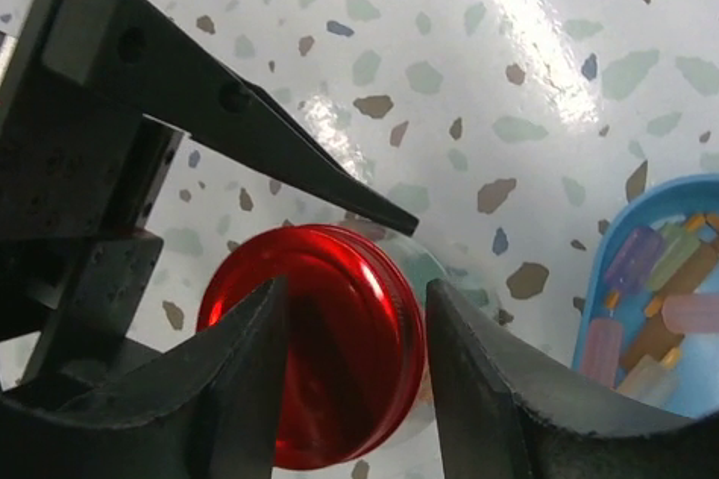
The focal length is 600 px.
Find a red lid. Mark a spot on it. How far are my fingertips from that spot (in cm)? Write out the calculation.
Where the fingertips would meet: at (355, 292), depth ≈ 14.9 cm
Red lid: at (357, 340), depth ≈ 14.7 cm
Ahead = object depth - fingertip depth = 14.7 - 14.9 = -0.2 cm
Right of the fingertips ≈ 0.0 cm
Down from the fingertips ≈ 1.2 cm
Straight-line distance = √(ahead² + right² + down²) = √((-0.2)² + 0.0² + 1.2²) = 1.2 cm
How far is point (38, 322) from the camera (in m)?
0.175
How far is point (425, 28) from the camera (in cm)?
28.7
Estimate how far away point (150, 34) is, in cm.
12.4
